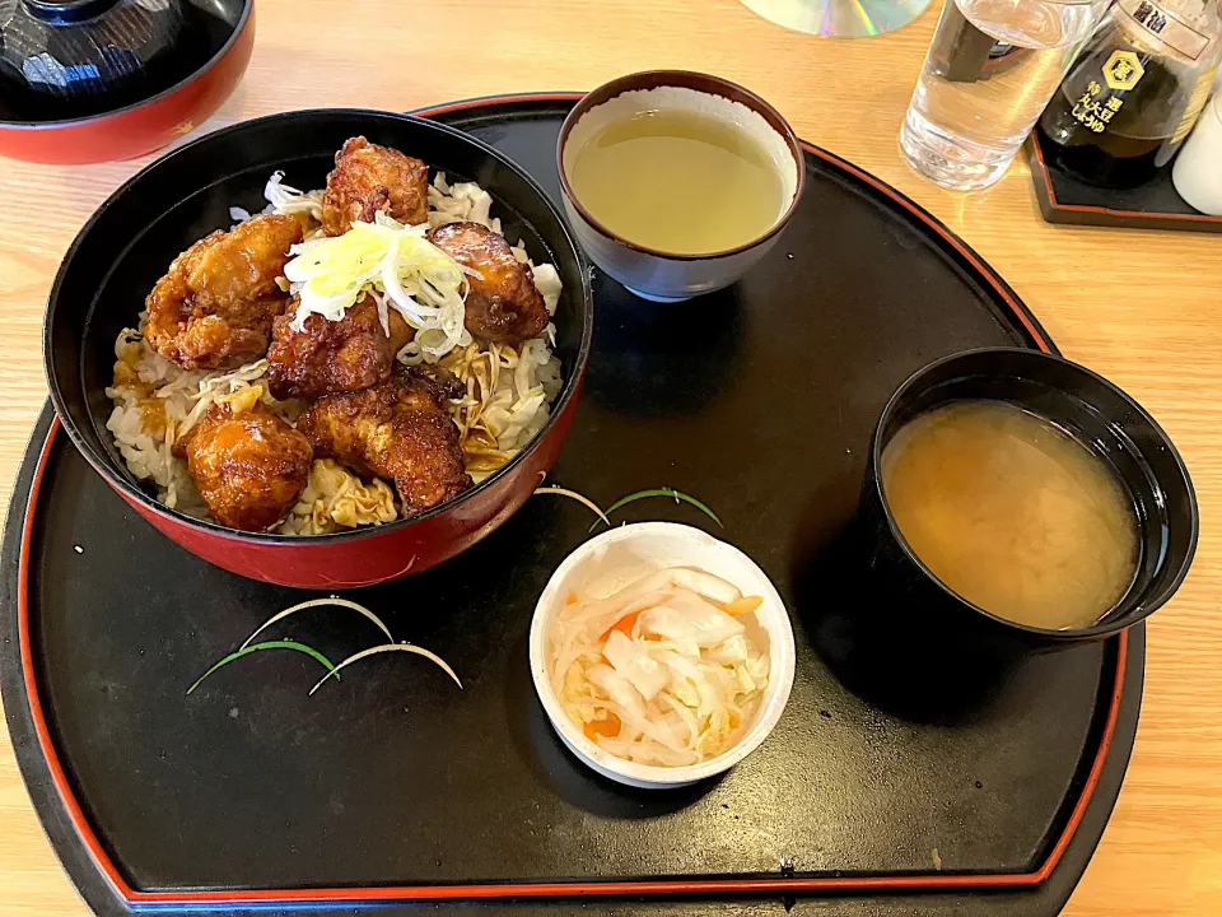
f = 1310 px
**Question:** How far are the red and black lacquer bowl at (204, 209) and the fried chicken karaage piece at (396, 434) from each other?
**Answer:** 0.112m.

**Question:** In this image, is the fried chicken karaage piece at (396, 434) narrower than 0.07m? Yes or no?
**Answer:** Yes.

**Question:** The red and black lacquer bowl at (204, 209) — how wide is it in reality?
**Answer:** 0.165m.

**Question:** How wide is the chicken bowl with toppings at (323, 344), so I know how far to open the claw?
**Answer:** 0.170m.

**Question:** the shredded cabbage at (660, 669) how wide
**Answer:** 0.064m.

